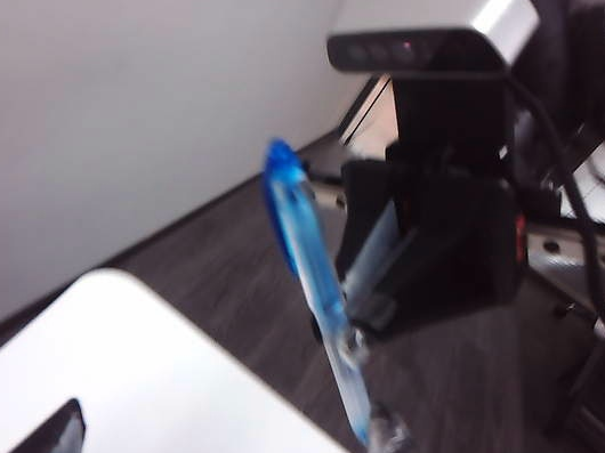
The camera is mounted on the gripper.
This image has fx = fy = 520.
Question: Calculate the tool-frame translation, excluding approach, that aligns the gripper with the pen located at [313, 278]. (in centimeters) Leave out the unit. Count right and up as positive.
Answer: (2.2, -2.5)

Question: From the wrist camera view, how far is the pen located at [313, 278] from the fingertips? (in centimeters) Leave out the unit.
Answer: 8.4

